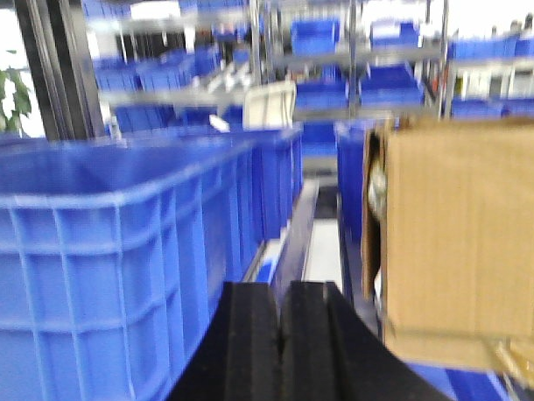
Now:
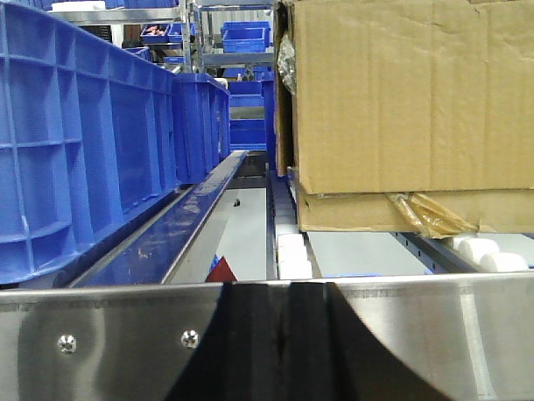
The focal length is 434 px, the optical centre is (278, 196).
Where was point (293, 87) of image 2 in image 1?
[383, 219]
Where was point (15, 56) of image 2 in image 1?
[127, 245]
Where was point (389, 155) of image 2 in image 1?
[488, 296]
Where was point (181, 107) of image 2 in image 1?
[259, 170]
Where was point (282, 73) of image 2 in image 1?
[371, 201]
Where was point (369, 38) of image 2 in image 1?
[470, 177]
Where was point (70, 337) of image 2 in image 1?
out of view
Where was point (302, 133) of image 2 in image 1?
[392, 266]
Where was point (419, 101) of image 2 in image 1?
[524, 244]
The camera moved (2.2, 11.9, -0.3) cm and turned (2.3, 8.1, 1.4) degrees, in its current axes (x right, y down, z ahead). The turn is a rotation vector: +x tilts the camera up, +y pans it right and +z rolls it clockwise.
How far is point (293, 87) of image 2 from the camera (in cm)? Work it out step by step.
In image 1: (383, 219)
Lens distortion: small
Corrected for the turn = (383, 219) rotated by (-2.3, -8.1, -1.4) degrees = (321, 234)
Shift in y = 234 − 87 = 147 px
Pixels from centre = 234 − 196 = 38 px
Depth = (focal length × move down − pixels from centre × move ahead) ÷ shift = (434 × 11.9 − 38 × (-0.3)) ÷ 147 = (5164.6 − (-11.4)) ÷ 147 = 5176 ÷ 147 = 35.2 cm
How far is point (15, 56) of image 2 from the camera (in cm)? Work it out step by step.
In image 1: (127, 245)
Lens distortion: small
Corrected for the turn = (127, 245) rotated by (-2.3, -8.1, -1.4) degrees = (55, 271)
Shift in y = 271 − 56 = 215 px
Pixels from centre = 271 − 196 = 75 px
Depth = (focal length × move down − pixels from centre × move ahead) ÷ shift = (434 × 11.9 − 75 × (-0.3)) ÷ 215 = (5164.6 − (-22.5)) ÷ 215 = 5187.1 ÷ 215 = 24.1 cm
